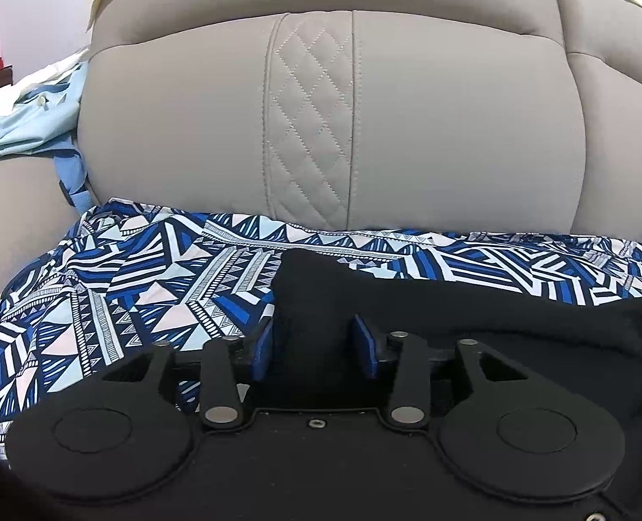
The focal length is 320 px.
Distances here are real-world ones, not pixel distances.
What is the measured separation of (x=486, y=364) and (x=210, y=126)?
31.2 cm

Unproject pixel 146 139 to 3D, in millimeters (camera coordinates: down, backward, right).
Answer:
(-138, -306, -202)

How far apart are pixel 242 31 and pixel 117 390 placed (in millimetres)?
344

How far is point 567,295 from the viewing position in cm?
20.1

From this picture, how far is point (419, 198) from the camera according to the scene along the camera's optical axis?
0.292m

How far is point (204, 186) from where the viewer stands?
314 mm

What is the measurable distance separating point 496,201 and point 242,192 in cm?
26.1

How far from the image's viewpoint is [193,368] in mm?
87

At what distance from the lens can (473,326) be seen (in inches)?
6.16

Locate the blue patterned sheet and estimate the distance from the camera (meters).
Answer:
(106,301), 0.207 meters

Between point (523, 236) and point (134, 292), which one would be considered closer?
point (134, 292)

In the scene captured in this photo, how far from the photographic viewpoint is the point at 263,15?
0.872 feet

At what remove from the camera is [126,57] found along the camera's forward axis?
29.1 cm

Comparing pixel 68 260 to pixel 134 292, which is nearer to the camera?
pixel 134 292

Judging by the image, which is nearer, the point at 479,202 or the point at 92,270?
the point at 92,270

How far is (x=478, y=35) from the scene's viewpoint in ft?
0.781

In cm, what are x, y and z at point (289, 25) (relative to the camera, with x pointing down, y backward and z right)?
(-24.0, -25.8, -3.1)

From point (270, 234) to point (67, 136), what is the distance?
352 millimetres
